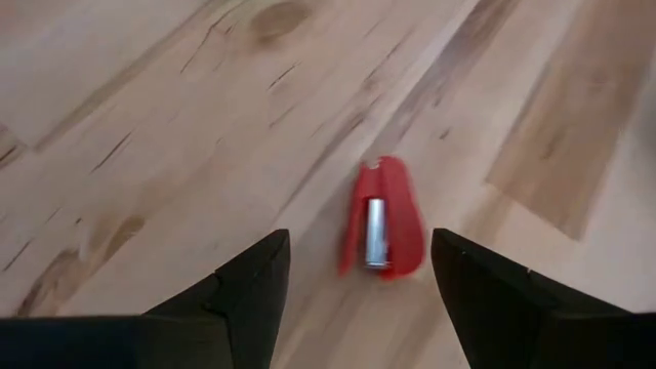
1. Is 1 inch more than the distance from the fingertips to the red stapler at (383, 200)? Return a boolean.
true
